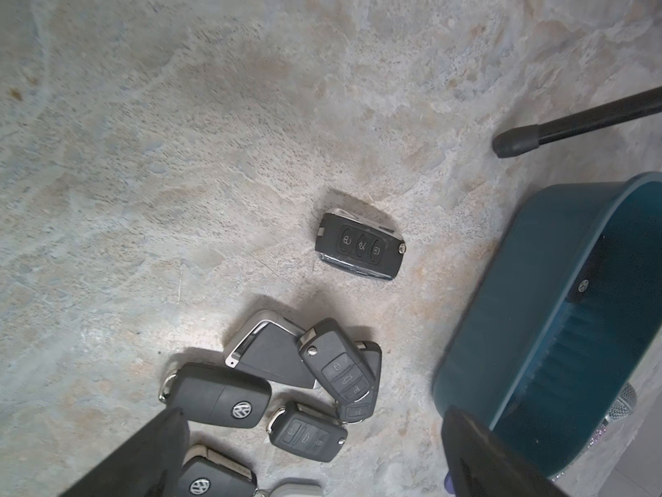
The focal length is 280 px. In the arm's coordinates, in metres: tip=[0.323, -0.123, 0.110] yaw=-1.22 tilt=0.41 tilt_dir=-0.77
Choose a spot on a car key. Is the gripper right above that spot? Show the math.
Car key: pixel (305, 432)
Going straight down, the gripper lands at: (261, 299)
Offset right in the image ≈ 0.025 m
Offset up in the image ≈ -0.098 m
Image right, in the arm's axes = (cos(yaw), sin(yaw)) = (cos(-1.22), sin(-1.22)) = (0.344, -0.939)
Image up, in the arm's axes = (-sin(yaw), cos(yaw)) = (0.939, 0.344)
Move = offset right × image right + offset up × image up = 0.025 × (0.344, -0.939) + (-0.098) × (0.939, 0.344) = (-0.083, -0.057) m
Goal = tip + move = (0.323, -0.123) + (-0.083, -0.057) = (0.240, -0.180) m
Length of the move = √((-0.083)² + (-0.057)²) = 0.101 m
Lined up (within 0.02 m)? 0.101 ≥ 0.02, so no
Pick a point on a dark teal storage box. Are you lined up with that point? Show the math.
Dark teal storage box: pixel (509, 378)
Going straight down, the gripper lands at: (261, 299)
Offset right in the image ≈ 0.161 m
Offset up in the image ≈ -0.057 m
Image right, in the arm's axes = (cos(yaw), sin(yaw)) = (cos(-1.22), sin(-1.22)) = (0.344, -0.939)
Image up, in the arm's axes = (-sin(yaw), cos(yaw)) = (0.939, 0.344)
Move = offset right × image right + offset up × image up = 0.161 × (0.344, -0.939) + (-0.057) × (0.939, 0.344) = (0.002, -0.171) m
Goal = tip + move = (0.323, -0.123) + (0.002, -0.171) = (0.325, -0.294) m
Length of the move = √(0.002² + (-0.171)²) = 0.171 m
Lined up (within 0.02 m)? 0.171 ≥ 0.02, so no
